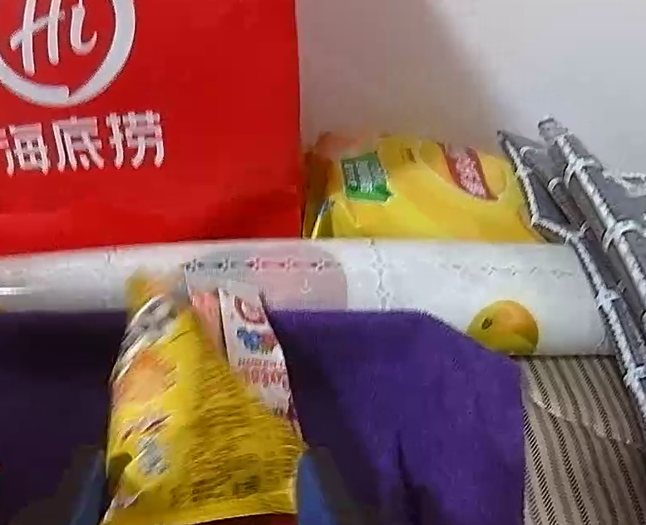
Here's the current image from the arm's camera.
- range delta pixel (448, 148) minus pixel (234, 409): 190 millimetres
- straight-line distance pixel (15, 474) to pixel (453, 302): 199 millimetres
- closer one (pixel (452, 79), pixel (453, 302)): pixel (453, 302)
- additional distance pixel (356, 199) beyond pixel (15, 474): 114 millimetres
